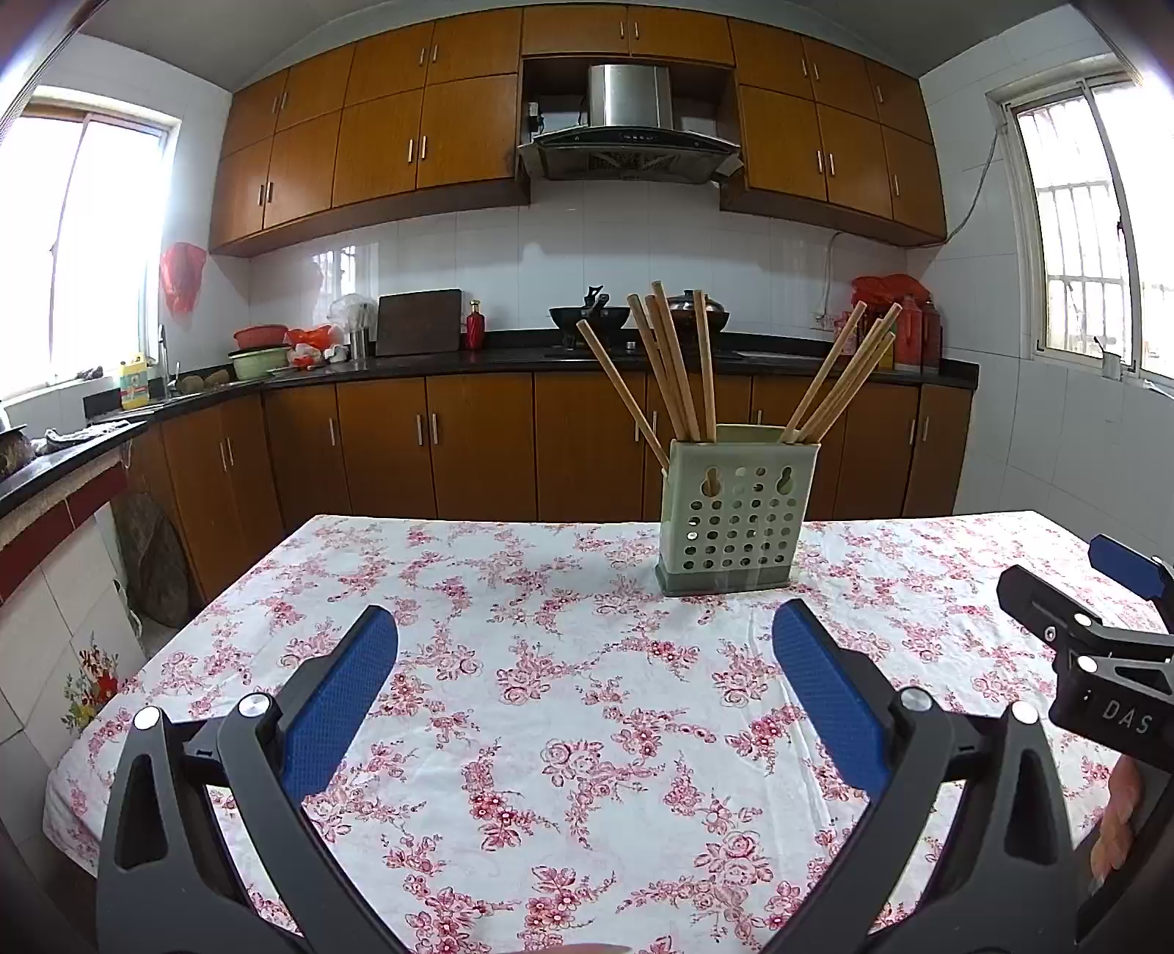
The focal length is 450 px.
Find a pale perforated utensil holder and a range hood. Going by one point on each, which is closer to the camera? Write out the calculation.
Pale perforated utensil holder: pixel (735, 494), depth: about 36.2 cm
Range hood: pixel (629, 137), depth: about 132.4 cm
Depths: 36.2 < 132.4
Closer: pale perforated utensil holder
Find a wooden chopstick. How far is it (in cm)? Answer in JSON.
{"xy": [706, 382], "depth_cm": 31.7}
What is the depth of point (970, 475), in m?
1.512
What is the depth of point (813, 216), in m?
1.662
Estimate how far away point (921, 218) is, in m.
1.421
